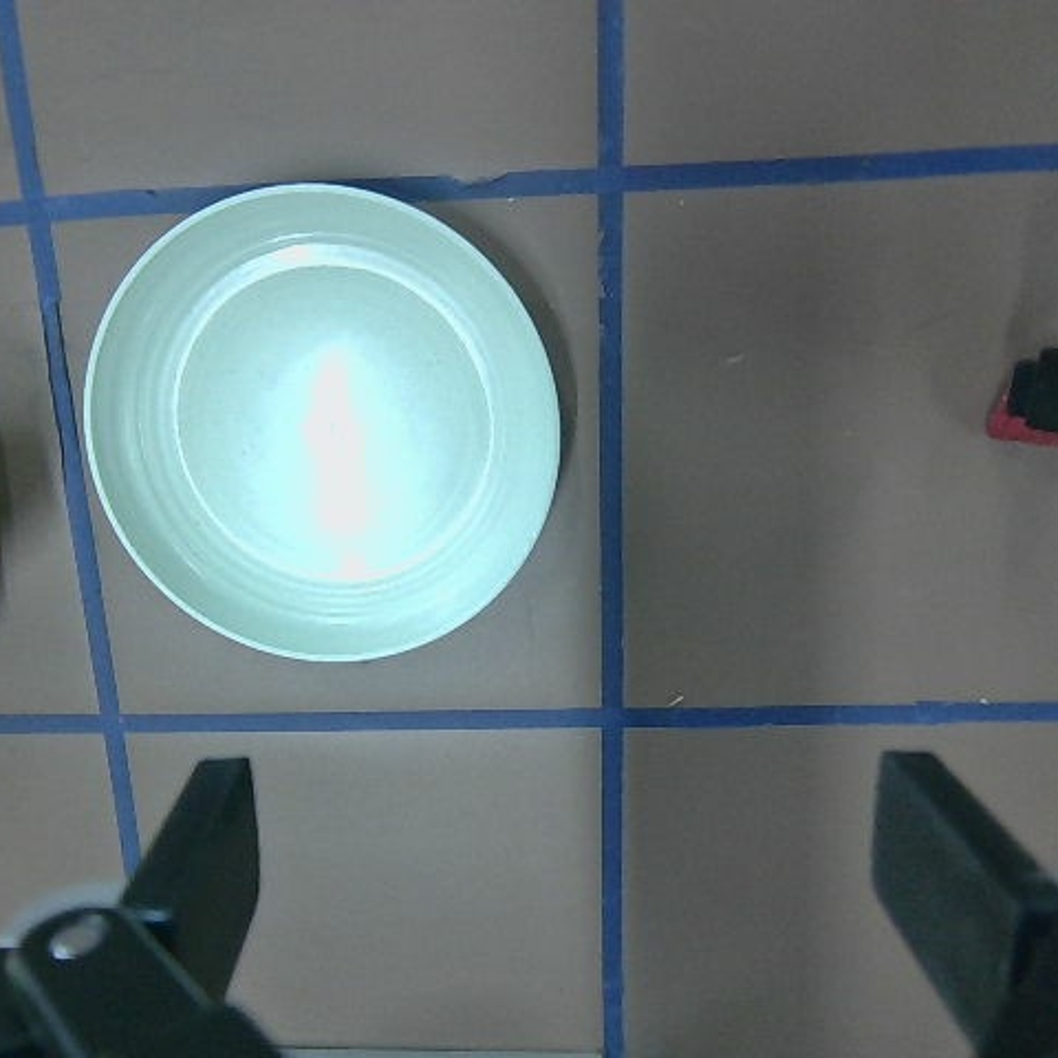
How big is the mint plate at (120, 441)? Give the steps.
True size ≈ 19.7 cm
Edges: (307, 660), (336, 185)
Apparent size = √((336 − 307)² + (660 − 185)²) = 476 px
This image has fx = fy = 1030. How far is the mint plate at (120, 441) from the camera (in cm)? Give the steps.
Distance from the camera = focal length × true size ÷ apparent size = 1030 × 19.7 ÷ 476 = 42.6 cm
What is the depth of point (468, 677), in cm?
47.4
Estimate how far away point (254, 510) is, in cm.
45.1
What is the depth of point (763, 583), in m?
0.453
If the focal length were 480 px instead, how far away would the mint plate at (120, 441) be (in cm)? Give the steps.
Distance from the camera = focal length × true size ÷ apparent size = 480 × 19.7 ÷ 476 = 19.9 cm
